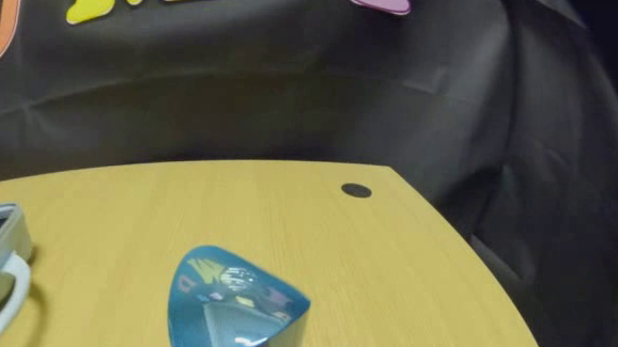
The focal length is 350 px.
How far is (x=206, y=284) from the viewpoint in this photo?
3.18 inches

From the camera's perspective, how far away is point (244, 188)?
557 millimetres

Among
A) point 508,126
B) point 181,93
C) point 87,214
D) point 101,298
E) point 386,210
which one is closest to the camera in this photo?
point 101,298

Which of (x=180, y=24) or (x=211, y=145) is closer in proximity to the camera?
(x=180, y=24)

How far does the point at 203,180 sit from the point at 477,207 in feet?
2.512

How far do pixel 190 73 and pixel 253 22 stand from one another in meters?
0.165

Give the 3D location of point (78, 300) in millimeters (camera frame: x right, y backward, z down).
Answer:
(-233, -257, 139)

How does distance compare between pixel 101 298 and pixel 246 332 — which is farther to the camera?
pixel 101 298

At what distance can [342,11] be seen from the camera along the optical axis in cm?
59.8

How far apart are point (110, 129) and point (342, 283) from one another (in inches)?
22.86

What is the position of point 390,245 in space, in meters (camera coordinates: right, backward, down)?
(0.114, -0.441, 0.105)

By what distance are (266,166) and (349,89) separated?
25.1 cm

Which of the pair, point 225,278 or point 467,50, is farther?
point 467,50

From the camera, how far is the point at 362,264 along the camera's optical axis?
390mm

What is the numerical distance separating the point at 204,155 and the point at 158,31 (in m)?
0.314

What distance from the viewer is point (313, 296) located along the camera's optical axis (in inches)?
12.75

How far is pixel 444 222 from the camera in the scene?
53.5 cm

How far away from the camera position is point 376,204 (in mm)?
559

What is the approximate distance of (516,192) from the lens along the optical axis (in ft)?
2.709

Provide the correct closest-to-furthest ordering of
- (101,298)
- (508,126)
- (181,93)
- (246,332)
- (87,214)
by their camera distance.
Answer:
(246,332)
(101,298)
(87,214)
(181,93)
(508,126)

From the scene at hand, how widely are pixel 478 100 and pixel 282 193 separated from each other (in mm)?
592

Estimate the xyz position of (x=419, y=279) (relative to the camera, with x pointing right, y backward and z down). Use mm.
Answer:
(140, -375, 136)

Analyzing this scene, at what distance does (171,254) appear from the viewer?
35.8 cm
